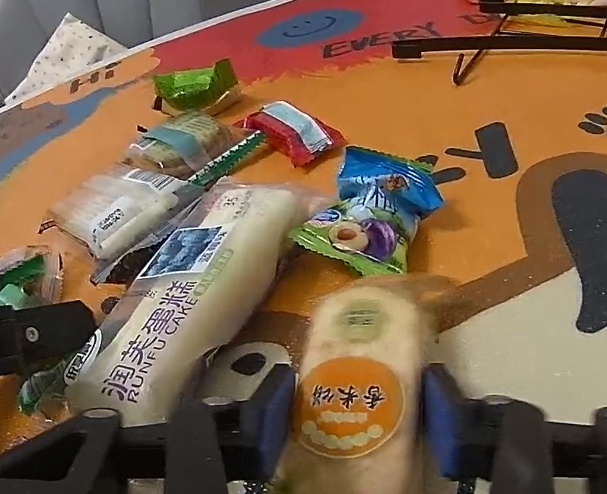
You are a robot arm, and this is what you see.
Compute the depth of the long white Runfu cake at (x=192, y=292) in camera coordinates. Use cm. Just the number. 18.1
How far away does the rice cracker pack at (x=355, y=387) sit from the point where this was shot? Use cm. Just the number. 12.9
depth from camera for pixel (x=357, y=216)
Use cm. Just the number. 20.4
